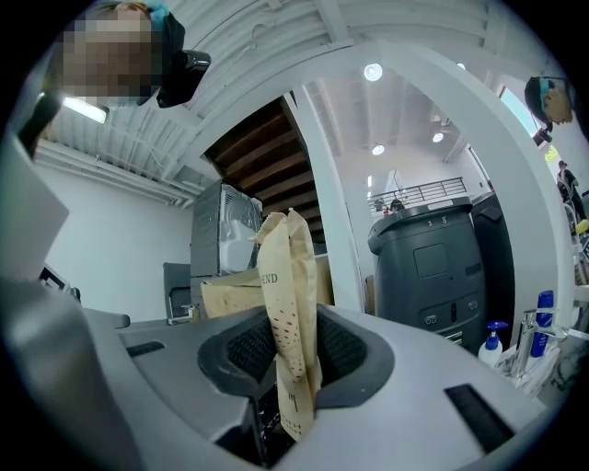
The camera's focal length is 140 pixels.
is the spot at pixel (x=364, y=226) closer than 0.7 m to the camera No.
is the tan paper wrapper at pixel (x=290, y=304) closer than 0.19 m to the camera Yes.
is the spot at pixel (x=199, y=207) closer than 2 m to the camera Yes.
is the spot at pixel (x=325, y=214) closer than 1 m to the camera Yes.
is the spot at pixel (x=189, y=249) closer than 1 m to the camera No.
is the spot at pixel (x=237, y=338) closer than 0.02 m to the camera No.
